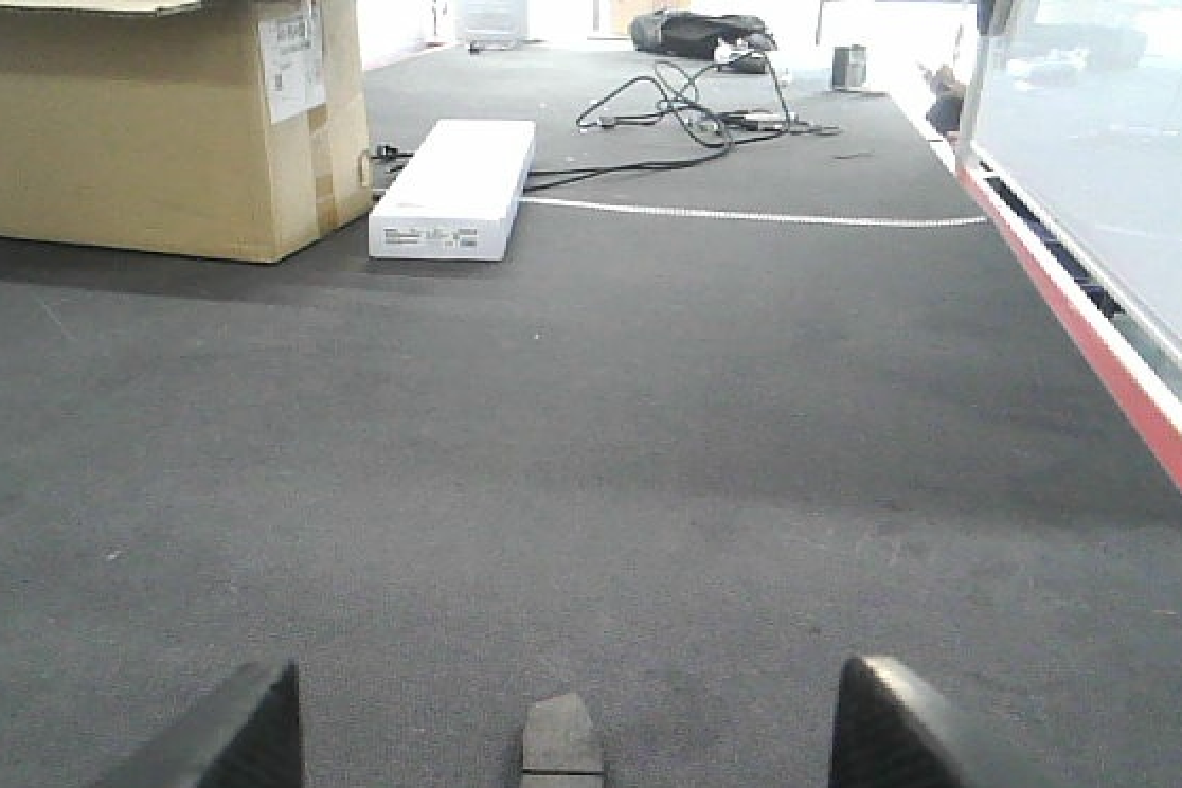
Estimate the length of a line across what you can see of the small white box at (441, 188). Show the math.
True size ≈ 14.5 cm
Edges: (391, 187), (520, 191)
Size in pixels = √((520 - 391)² + (191 - 187)²) = 129 px
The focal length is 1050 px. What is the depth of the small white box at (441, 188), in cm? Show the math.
Distance = focal length × true size / size in pixels = 1050 × 14.5 / 129 = 118.0 cm
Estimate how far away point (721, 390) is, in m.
0.807
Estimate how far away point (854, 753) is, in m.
0.113
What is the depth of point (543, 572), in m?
0.573
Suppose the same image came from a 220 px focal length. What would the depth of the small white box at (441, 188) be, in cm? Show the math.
Distance = focal length × true size / size in pixels = 220 × 14.5 / 129 = 24.7 cm
